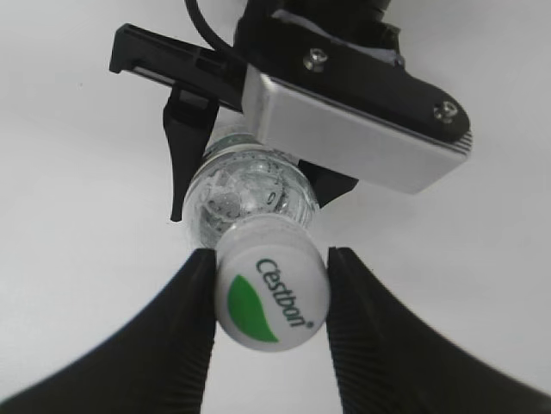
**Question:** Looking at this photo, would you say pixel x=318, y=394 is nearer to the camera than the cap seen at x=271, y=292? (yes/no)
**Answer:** no

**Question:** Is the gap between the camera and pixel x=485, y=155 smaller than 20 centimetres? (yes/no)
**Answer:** no

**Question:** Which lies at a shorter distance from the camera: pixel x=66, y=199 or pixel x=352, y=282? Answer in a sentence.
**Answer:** The closer one is pixel x=352, y=282.

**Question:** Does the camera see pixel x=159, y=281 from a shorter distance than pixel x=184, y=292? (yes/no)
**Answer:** no

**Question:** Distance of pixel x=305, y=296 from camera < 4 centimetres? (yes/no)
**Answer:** no

